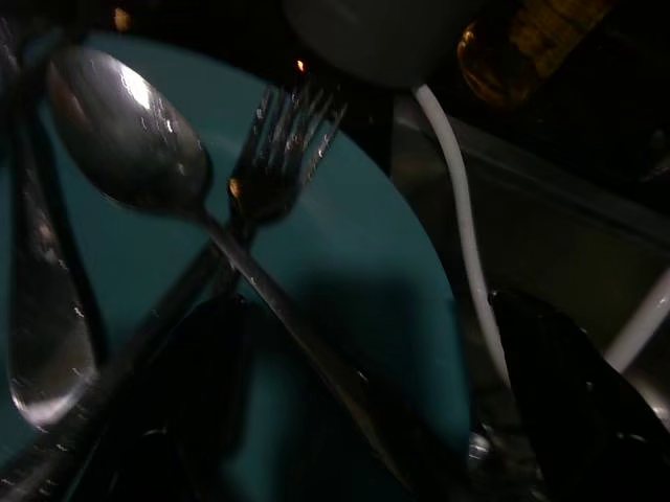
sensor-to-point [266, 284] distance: 0.127 m
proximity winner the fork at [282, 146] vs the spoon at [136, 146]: the spoon
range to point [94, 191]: 0.128 m
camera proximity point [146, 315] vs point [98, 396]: point [98, 396]
